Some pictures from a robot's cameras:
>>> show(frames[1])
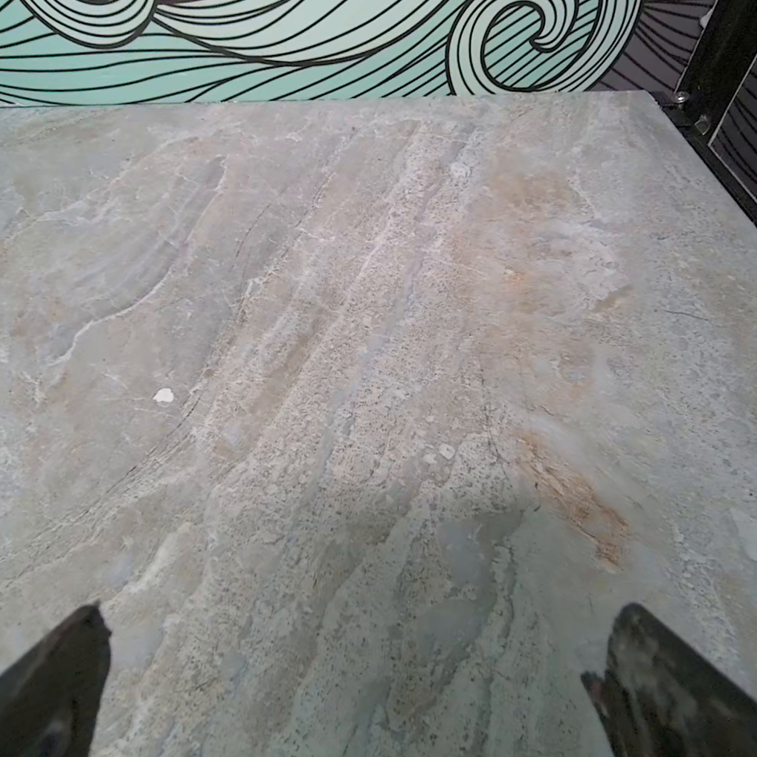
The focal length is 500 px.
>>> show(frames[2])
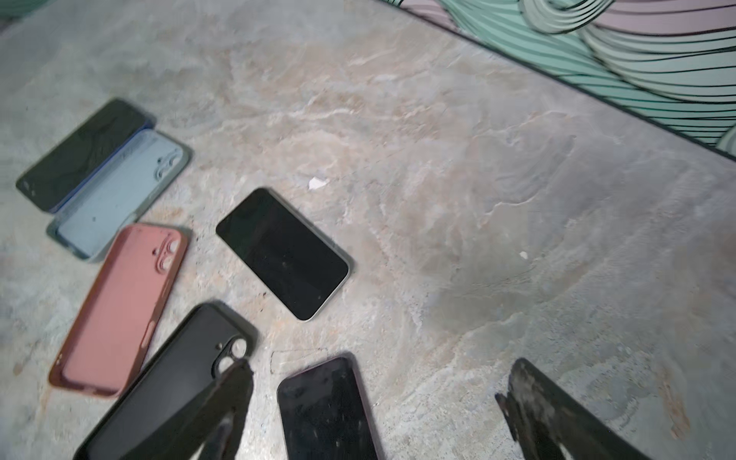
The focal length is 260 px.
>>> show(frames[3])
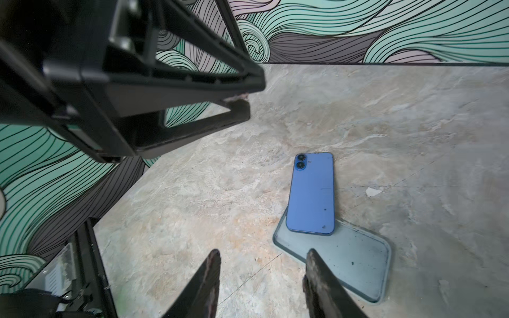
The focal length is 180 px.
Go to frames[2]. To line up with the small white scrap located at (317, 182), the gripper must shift left.
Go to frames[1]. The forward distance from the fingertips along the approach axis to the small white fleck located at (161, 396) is 0.126 meters.
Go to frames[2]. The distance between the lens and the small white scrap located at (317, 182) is 0.311 meters.
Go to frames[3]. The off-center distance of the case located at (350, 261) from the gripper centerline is 0.120 meters right.
